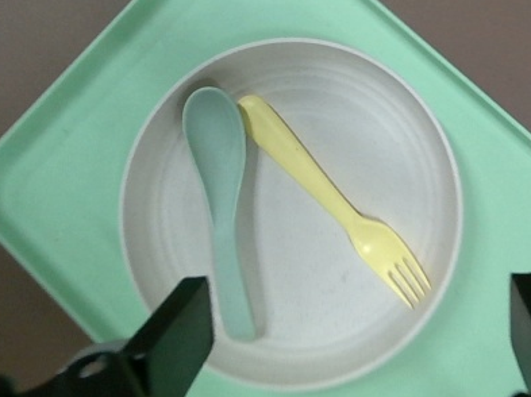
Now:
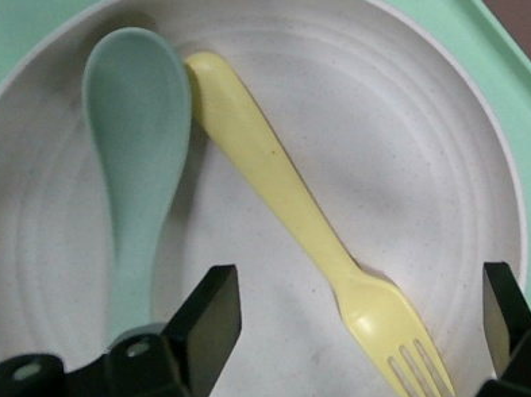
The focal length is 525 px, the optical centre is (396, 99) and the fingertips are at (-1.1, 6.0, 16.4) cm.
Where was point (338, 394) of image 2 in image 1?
[360, 300]
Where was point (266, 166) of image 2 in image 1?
[294, 159]
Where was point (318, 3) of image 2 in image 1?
[312, 54]
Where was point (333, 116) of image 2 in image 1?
[332, 122]
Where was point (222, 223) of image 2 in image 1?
[273, 197]
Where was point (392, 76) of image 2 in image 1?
[366, 91]
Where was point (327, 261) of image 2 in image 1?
[340, 213]
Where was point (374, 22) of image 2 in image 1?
[349, 60]
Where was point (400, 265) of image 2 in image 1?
[388, 211]
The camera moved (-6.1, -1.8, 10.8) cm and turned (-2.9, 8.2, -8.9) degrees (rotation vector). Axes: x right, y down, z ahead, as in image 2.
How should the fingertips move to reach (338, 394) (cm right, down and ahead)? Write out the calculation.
Match in image 1: (360, 300)
Lens distortion: small
With the camera's turn undone = (360, 300) rotated by (2.9, -8.2, 8.9) degrees = (256, 261)
Parallax in y = 261 - 394 = -133 px
Pixels from centre = 261 - 99 = 162 px
Depth = (focal length · move down - pixels from centre · move ahead) / parallax = (525 · (-1.8) - 162 · 10.8) / (-133) = (-945 - 1749.6) / (-133) = -2694.6 / (-133) = 20.3 cm
Right of the camera ≈ -2.3 cm
Down from the camera ≈ 11.6 cm
From the fingertips = (right, down, depth) - fingertips = (-2.3, 11.6, 20.3) - (-1.1, 6.0, 16.4) = (-1.2, 5.6, 3.9) cm
Would closing now pinch that exact spot? no
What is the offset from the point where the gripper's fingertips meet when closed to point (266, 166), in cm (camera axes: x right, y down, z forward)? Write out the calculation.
Match in image 1: (294, 159)
Lens distortion: small
With the camera's turn undone = (294, 159) rotated by (2.9, -8.2, 8.9) degrees = (208, 111)
Parallax in x = 208 - 266 = -58 px
Pixels from centre = 208 - 396 = -188 px
Depth = (focal length · move right - pixels from centre · move ahead) / parallax = (525 · (-6.1) - (-188) · 10.8) / (-58) = (-3202.5 - (-2030.4)) / (-58) = -1172.1 / (-58) = 20.2 cm
Right of the camera = (x - centre x) · depth / focal length = (266 - 396) · 20.2 / 525 = -5.0 cm
Down from the camera = (y - centre y) · depth / focal length = (166 - 99) · 20.2 / 525 = 2.6 cm
From the fingertips = (right, down, depth) - fingertips = (-5.0, 2.6, 20.2) - (-1.1, 6.0, 16.4) = (-3.9, -3.4, 3.8) cm
Would closing now pinch that exact spot? no
